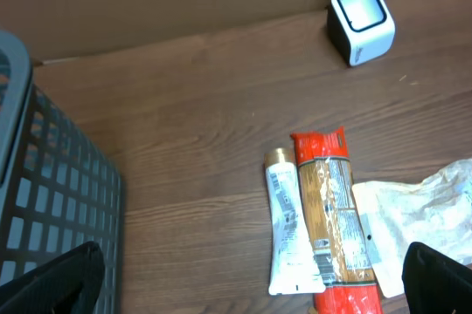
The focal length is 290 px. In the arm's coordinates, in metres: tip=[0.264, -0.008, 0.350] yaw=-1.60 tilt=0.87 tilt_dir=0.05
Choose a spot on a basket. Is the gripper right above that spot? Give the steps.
Basket: at (46, 188)
Going straight down, the gripper lands at: (270, 275)
Gap right in the picture ≈ -0.217 m
Gap up in the picture ≈ 0.076 m
Picture right, in the arm's axes = (cos(yaw), sin(yaw)) = (cos(-1.60), sin(-1.60)) = (-0.029, -1.000)
Picture up, in the arm's axes = (-sin(yaw), cos(yaw)) = (1.000, -0.029)
Move = gap right × picture right + gap up × picture up = -0.217 × (-0.029, -1.000) + 0.076 × (1.000, -0.029) = (0.082, 0.215) m
Target = tip + move = (0.264, -0.008) + (0.082, 0.215) = (0.346, 0.207) m
Length of the move = √(0.082² + 0.215²) = 0.230 m
Lined up (within 0.02 m)? 0.230 ≥ 0.02, so no
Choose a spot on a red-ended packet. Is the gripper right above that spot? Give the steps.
Red-ended packet: at (349, 296)
Going straight down, the gripper lands at: (270, 275)
Gap right in the picture ≈ 0.104 m
Gap up in the picture ≈ -0.027 m
Picture right, in the arm's axes = (cos(yaw), sin(yaw)) = (cos(-1.60), sin(-1.60)) = (-0.029, -1.000)
Picture up, in the arm's axes = (-sin(yaw), cos(yaw)) = (1.000, -0.029)
Move = gap right × picture right + gap up × picture up = 0.104 × (-0.029, -1.000) + (-0.027) × (1.000, -0.029) = (-0.030, -0.103) m
Target = tip + move = (0.264, -0.008) + (-0.030, -0.103) = (0.234, -0.111) m
Length of the move = √((-0.030)² + (-0.103)²) = 0.107 m
Lined up (within 0.02 m)? 0.107 ≥ 0.02, so no
